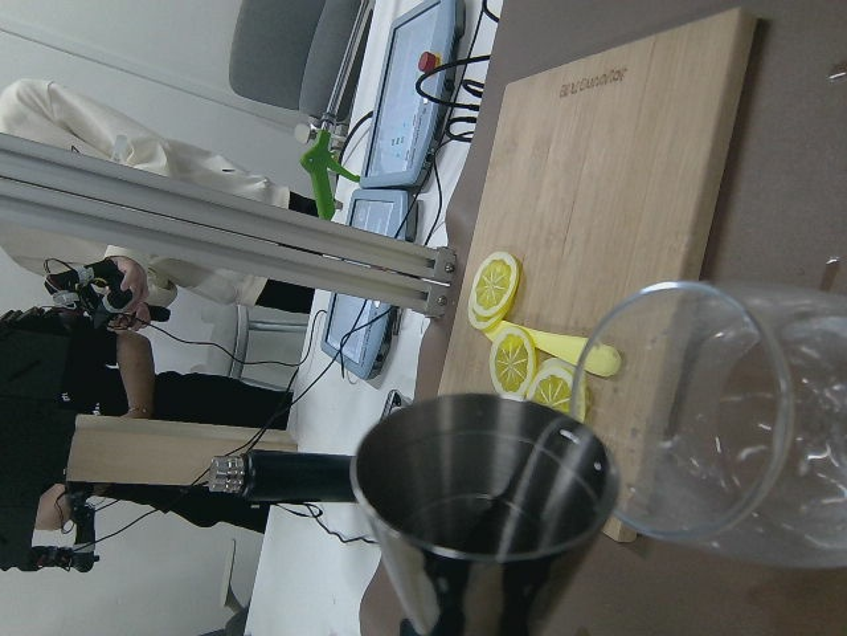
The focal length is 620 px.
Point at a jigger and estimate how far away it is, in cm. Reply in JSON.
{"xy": [486, 493], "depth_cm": 20.5}
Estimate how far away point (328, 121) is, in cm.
113.2
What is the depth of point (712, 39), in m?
0.38
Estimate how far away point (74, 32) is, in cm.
208.9
